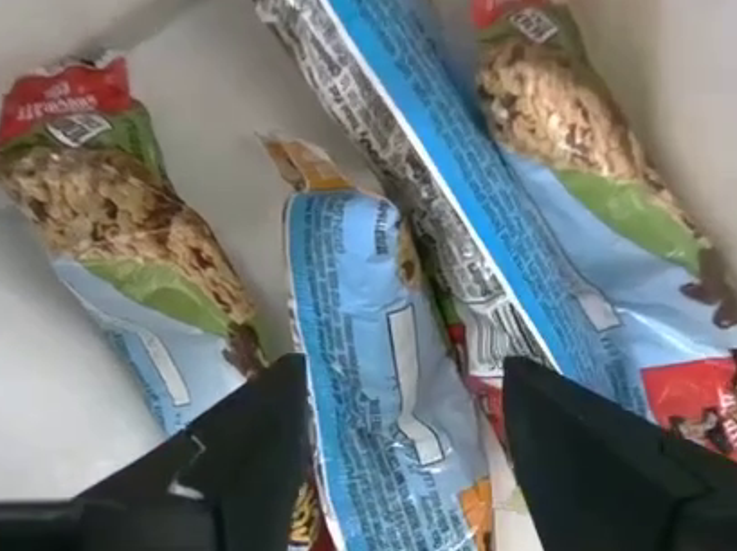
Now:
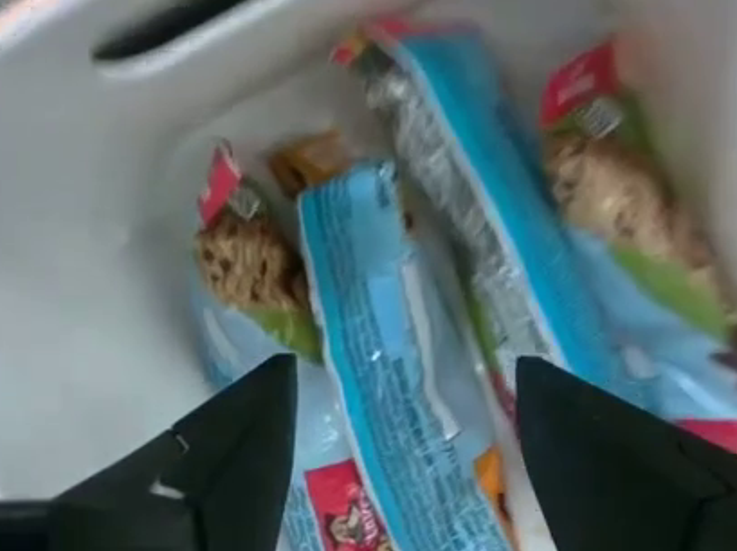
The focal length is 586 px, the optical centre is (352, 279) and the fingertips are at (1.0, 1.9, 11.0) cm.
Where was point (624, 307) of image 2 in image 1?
[581, 241]
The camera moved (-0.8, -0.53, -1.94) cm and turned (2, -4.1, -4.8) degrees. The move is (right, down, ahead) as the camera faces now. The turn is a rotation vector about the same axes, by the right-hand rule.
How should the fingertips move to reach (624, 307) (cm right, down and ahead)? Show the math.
Same point in image 1: (581, 241)
Lens distortion: small
With the camera's turn undone = (581, 241) rotated by (-2, 4.1, 4.8) degrees = (632, 282)
Shift in y = 282 - 307 = -25 px
Pixels from centre = 282 - 279 = 3 px
Depth = (focal length × move down - pixels from centre × move ahead) / shift = (586 × (-0.53) - 3 × (-1.94)) / (-25) = (-310.58 - (-5.82)) / (-25) = -304.76 / (-25) = 12.2 cm
Right of the camera = (x - centre x) × depth / focal length = (624 - 352) × 12.2 / 586 = 5.7 cm
Down from the camera = (y - centre y) × depth / focal length = (307 - 279) × 12.2 / 586 = 0.6 cm
From the fingertips = (right, down, depth) - fingertips = (5.7, 0.6, 12.2) - (1.0, 1.9, 11.0) = (4.7, -1.3, 1.2) cm
Between the fingers? no
